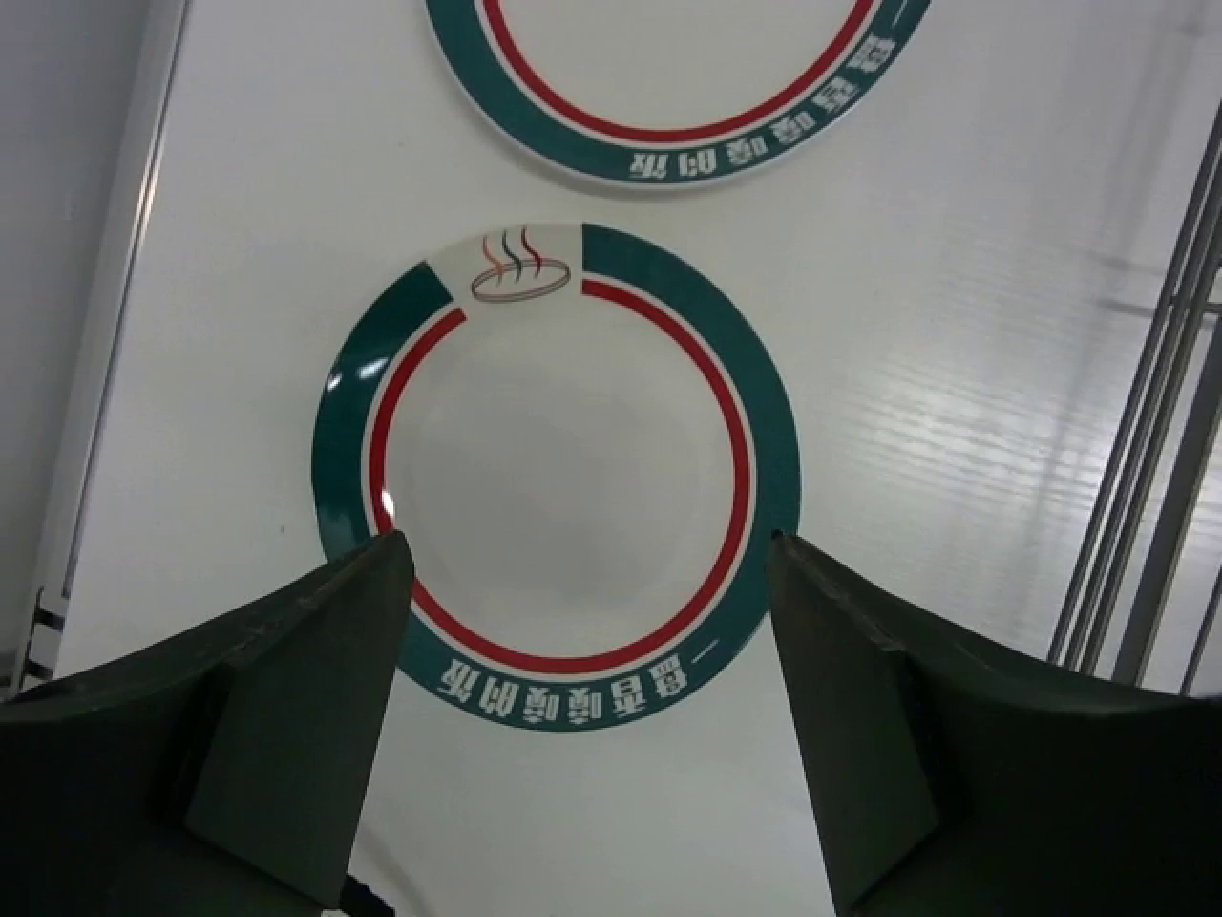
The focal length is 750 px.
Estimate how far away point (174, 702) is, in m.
0.071
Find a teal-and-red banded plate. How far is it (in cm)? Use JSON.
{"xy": [554, 501], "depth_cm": 31.1}
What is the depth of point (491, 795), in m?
0.325
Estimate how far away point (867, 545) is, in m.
0.288
